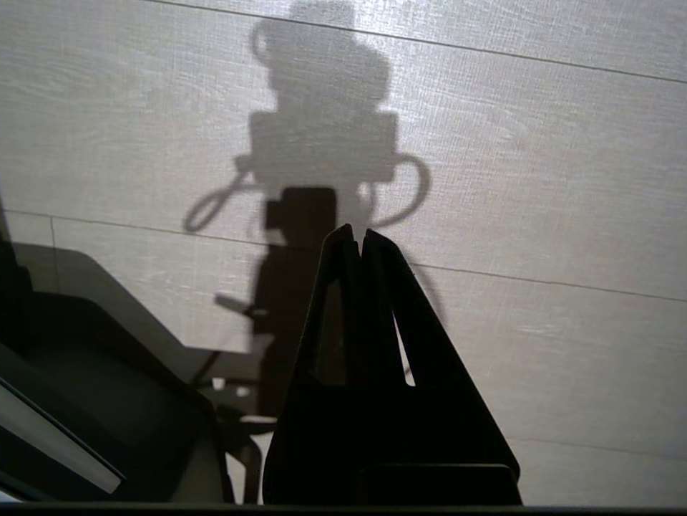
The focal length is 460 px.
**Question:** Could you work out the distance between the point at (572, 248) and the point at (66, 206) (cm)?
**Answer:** 48.6 centimetres.

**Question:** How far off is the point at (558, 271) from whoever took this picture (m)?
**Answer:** 0.462 metres.

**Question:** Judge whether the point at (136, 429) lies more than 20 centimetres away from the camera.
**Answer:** Yes.

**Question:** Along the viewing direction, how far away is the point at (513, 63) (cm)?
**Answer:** 38.9 centimetres.

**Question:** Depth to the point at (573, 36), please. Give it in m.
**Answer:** 0.383 metres.

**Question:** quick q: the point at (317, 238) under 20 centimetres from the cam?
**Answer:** No.

